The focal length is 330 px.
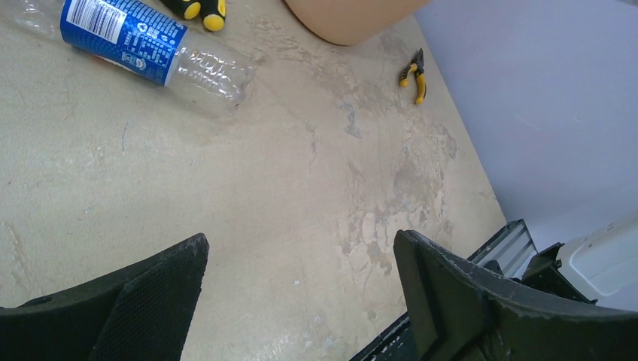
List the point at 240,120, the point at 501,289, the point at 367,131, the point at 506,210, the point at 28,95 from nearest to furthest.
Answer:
the point at 501,289 → the point at 28,95 → the point at 240,120 → the point at 367,131 → the point at 506,210

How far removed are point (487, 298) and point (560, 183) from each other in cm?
70.6

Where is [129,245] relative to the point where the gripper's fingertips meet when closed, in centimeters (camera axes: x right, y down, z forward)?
(-14.2, 2.5, 10.0)

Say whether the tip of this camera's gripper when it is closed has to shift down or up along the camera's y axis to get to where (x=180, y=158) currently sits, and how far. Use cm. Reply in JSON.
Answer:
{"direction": "up", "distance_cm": 4.6}

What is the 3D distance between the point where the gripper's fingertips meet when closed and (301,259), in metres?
0.200

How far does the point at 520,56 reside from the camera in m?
0.637

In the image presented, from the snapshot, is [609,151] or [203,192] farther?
[609,151]

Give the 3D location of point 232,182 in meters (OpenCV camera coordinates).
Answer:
(-0.089, 0.001, 0.319)

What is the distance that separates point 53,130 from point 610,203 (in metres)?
0.808

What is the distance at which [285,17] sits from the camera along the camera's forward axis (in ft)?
1.462

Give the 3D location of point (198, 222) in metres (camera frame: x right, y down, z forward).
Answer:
(-0.110, 0.036, 0.286)

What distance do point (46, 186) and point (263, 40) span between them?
0.282m

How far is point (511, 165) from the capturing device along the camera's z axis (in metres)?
0.689

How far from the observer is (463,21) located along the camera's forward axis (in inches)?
27.56

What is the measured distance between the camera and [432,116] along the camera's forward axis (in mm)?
613

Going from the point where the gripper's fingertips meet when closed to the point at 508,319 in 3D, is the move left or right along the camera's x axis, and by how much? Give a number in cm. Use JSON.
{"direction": "right", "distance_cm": 4.4}

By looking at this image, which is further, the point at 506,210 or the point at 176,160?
the point at 506,210

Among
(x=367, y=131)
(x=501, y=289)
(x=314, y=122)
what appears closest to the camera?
(x=501, y=289)

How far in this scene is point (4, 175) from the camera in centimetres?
21.7

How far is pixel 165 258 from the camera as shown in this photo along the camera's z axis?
0.104 m

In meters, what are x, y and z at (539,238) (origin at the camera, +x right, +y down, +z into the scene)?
(0.457, 0.119, 0.681)

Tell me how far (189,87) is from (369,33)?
293 millimetres

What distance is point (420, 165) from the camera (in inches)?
21.11

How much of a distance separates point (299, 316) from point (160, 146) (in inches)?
8.10

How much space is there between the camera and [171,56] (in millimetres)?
261

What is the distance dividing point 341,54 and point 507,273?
0.484 metres

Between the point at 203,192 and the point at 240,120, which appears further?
the point at 240,120
